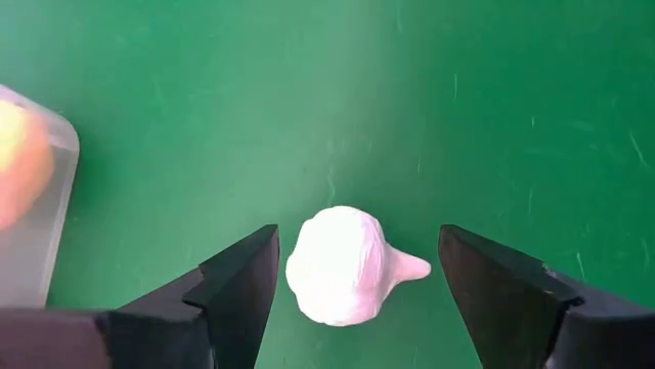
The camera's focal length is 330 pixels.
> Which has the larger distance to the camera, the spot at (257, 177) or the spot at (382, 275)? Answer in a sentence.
The more distant is the spot at (257, 177).
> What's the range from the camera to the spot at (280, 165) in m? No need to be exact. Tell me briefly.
Close to 0.20 meters.
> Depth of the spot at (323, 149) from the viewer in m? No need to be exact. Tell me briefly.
About 0.20 meters.
